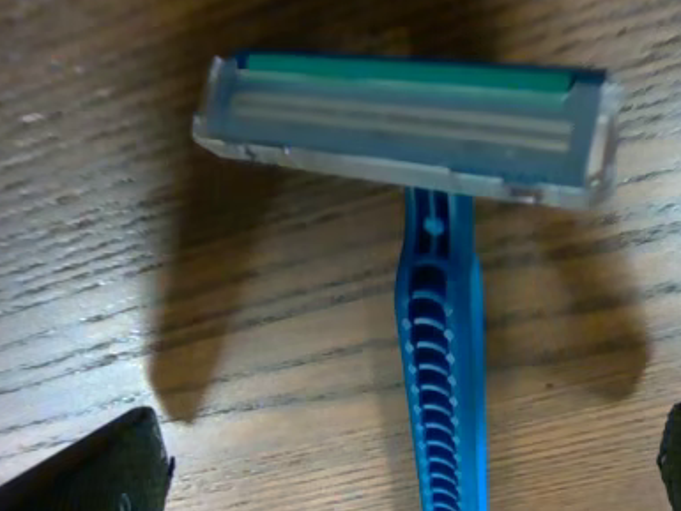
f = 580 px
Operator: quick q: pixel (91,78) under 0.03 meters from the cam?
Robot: no
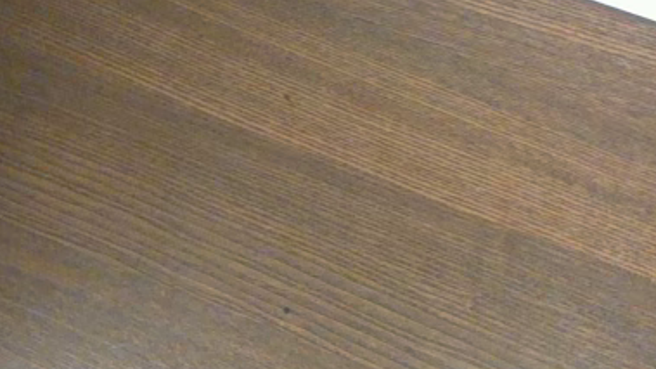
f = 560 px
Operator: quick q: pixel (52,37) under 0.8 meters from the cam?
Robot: yes
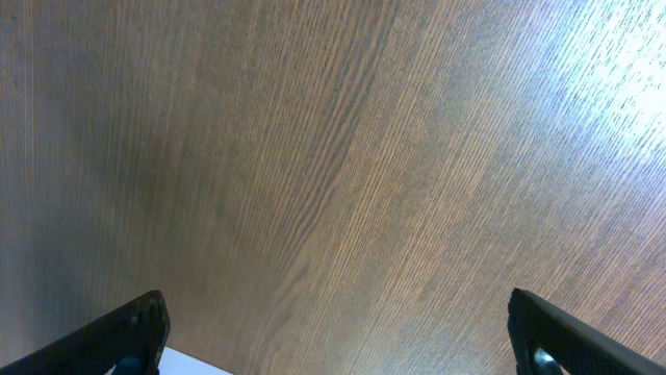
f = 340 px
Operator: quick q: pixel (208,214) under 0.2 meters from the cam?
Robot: no
